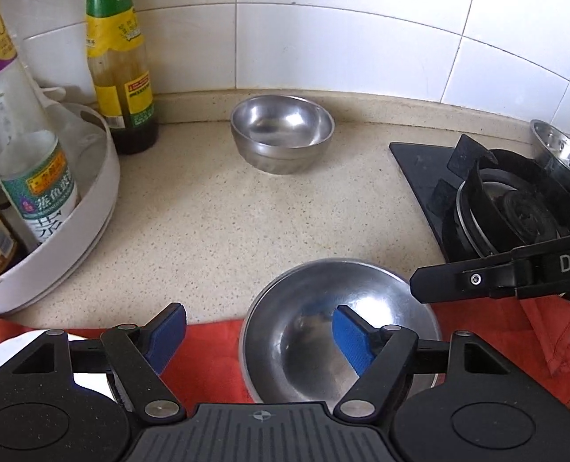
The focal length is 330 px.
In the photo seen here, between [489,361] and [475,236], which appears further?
[475,236]

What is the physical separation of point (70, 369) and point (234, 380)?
0.17 meters

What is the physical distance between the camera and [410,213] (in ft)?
1.17

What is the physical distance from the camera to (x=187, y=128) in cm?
41.7

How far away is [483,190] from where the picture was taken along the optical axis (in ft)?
1.00

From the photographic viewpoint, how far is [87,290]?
0.25 metres

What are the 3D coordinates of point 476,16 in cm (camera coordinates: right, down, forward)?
(28.6, -31.1, 34.7)

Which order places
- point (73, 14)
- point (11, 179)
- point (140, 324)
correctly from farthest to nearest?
point (73, 14) > point (140, 324) > point (11, 179)

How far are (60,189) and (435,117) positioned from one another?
0.51 m

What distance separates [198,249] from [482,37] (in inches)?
19.67

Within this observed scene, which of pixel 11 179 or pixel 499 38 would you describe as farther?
pixel 499 38

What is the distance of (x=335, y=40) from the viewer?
0.38 metres

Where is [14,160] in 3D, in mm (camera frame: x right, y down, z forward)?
(-188, -51, 171)

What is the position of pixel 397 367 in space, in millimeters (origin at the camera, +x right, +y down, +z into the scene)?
(30, 35, 77)

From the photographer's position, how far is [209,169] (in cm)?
36.8

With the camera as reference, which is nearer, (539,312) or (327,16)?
(539,312)

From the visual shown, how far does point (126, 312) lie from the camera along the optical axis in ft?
0.81

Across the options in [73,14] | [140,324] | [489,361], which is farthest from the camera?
[73,14]

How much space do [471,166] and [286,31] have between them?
0.28 m

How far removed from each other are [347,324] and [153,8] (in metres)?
0.39

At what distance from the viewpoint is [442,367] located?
0.290 feet

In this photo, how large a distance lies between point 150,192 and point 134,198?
18 millimetres

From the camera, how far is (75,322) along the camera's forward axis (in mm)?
233
